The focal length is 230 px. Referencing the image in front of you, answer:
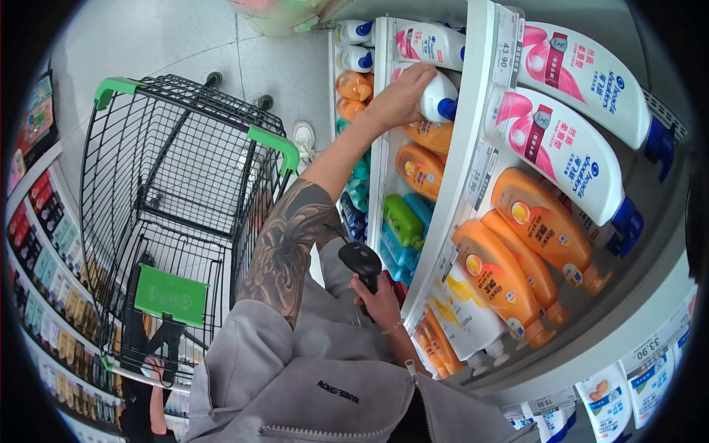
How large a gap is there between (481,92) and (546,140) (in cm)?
10.1

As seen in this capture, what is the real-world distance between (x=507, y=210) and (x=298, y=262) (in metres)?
0.34

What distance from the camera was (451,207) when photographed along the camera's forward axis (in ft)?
1.12

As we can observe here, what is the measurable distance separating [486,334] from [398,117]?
418 mm

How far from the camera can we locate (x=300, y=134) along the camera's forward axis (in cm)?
94.6

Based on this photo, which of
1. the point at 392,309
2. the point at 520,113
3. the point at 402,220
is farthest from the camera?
the point at 402,220

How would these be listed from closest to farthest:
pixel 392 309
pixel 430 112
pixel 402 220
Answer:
pixel 430 112 < pixel 392 309 < pixel 402 220

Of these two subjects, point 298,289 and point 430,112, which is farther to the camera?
point 430,112

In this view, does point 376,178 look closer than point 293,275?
No

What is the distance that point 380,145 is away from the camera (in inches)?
23.23

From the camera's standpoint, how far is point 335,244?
25.82 inches

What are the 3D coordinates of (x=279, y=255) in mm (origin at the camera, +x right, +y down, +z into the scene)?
(-82, 33, 236)

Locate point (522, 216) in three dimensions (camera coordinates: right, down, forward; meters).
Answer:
(0.266, -0.014, 0.293)

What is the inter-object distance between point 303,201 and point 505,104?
0.898ft

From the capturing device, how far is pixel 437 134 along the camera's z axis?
1.383 feet

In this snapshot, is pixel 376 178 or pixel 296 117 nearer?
pixel 376 178

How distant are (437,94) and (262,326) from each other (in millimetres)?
406

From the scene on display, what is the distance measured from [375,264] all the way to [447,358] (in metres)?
0.34

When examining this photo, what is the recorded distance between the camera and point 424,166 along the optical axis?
53.3cm

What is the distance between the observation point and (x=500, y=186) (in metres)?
0.33

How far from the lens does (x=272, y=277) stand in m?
0.21

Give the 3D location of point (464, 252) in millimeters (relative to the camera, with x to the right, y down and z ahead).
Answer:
(191, 48, 367)

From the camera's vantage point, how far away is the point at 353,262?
1.433 ft
